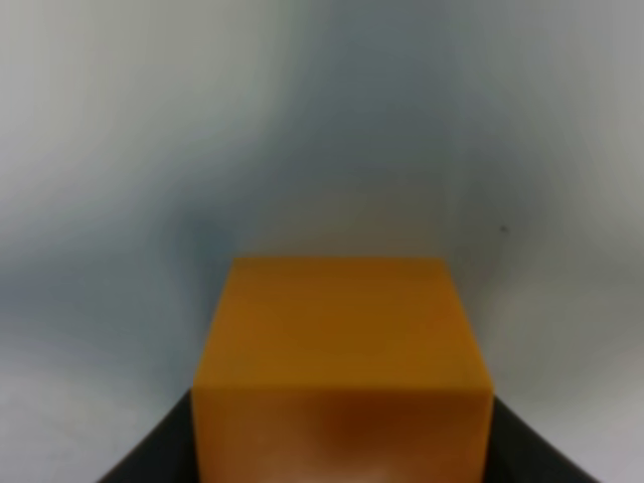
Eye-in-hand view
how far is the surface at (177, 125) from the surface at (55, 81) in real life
Approximately 2.0 cm.
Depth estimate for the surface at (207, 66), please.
Approximately 9.8 cm.
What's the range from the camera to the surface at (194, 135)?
Approximately 10.3 cm.
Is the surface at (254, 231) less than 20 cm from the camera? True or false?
True.
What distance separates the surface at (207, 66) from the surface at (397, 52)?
Approximately 3.0 cm.
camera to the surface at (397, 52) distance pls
Approximately 9.7 cm.
